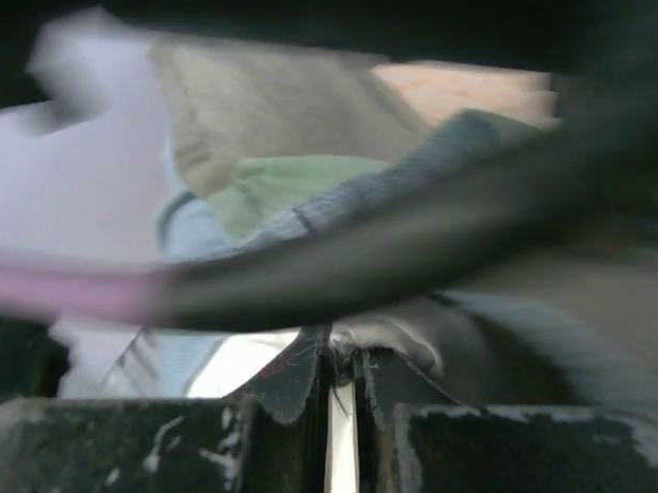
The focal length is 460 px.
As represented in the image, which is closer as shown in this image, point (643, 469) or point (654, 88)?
point (643, 469)

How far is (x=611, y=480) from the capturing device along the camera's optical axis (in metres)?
0.03

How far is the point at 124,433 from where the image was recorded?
33 mm

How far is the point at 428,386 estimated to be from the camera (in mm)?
78

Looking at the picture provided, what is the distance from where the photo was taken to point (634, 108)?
0.07 metres

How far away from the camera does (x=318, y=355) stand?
98mm

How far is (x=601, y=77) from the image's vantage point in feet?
0.24

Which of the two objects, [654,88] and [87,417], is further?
[654,88]

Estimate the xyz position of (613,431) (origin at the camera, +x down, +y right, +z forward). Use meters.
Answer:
(0.013, 0.021, 0.031)

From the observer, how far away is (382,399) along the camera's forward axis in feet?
0.24

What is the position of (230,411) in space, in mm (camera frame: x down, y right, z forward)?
(12, -7, 34)

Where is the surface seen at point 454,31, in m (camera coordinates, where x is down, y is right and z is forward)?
(-0.042, 0.024, 0.087)

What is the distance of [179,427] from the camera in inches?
1.31

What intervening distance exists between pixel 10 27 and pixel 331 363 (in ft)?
0.31

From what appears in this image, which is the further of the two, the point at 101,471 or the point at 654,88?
the point at 654,88

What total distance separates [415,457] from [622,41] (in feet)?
0.24

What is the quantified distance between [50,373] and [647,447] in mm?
347

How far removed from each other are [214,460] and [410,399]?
50 millimetres

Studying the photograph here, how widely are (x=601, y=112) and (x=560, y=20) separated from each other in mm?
19

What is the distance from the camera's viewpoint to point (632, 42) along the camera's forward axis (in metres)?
0.07
